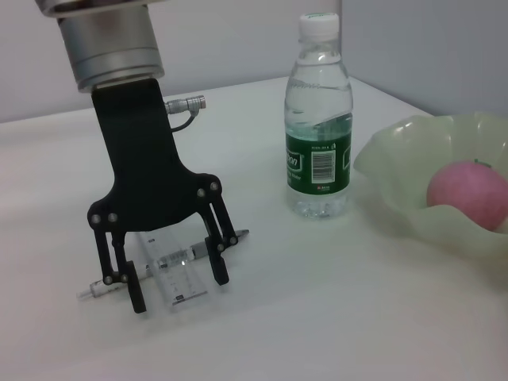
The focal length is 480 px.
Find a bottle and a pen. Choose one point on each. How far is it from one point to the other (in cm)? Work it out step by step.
Bottle: pixel (318, 119), depth ~ 40.1 cm
Pen: pixel (178, 256), depth ~ 39.7 cm
Offset in the image plane ~ 16.3 cm
Depth offset = 40.1 - 39.7 = 0.4 cm
Straight-line distance = sqrt(offset in the image plane**2 + depth offset**2) = sqrt(16.3**2 + 0.4**2) = 16.3 cm
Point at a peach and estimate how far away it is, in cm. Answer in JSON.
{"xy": [468, 194], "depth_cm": 38.3}
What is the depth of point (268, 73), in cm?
85.9
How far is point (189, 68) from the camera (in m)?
0.82
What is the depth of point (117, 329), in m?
0.34
